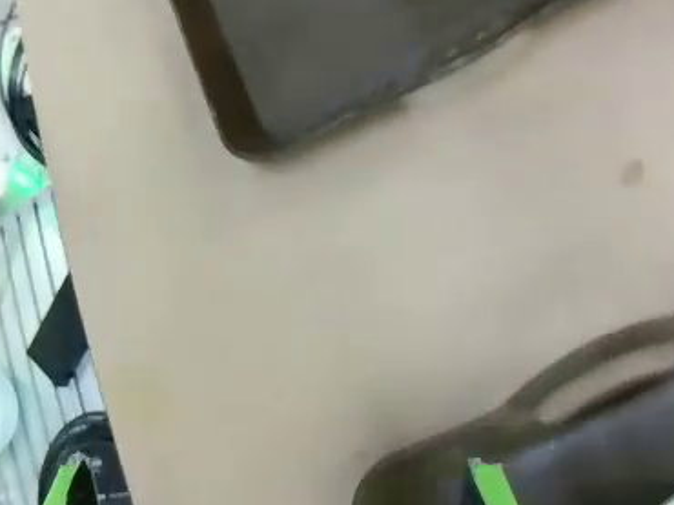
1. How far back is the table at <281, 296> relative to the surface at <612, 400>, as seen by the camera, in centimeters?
8.2cm.
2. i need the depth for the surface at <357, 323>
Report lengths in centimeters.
The depth is 36.3cm.
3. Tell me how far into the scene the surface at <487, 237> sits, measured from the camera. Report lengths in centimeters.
About 34.4cm from the camera.
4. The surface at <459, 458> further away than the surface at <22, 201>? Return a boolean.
false
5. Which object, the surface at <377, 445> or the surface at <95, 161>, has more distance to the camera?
The surface at <95, 161> is the more distant one.
